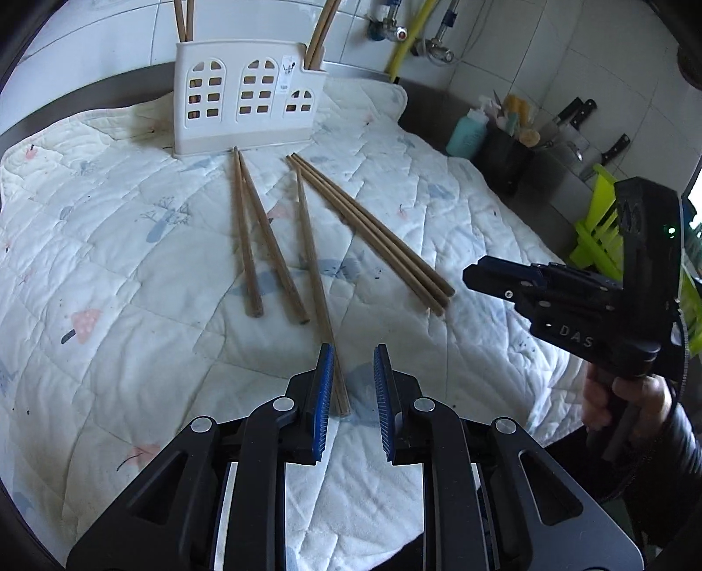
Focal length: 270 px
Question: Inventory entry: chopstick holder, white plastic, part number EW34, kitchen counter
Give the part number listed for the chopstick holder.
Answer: The part number listed is EW34.

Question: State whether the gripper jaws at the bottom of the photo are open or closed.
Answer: The gripper jaws are open.

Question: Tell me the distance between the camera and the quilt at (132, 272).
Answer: Around 0.142 meters.

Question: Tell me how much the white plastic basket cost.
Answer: Can't tell from the photo.

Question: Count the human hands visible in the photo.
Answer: One hand.

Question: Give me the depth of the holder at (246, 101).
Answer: Around 0.242 meters.

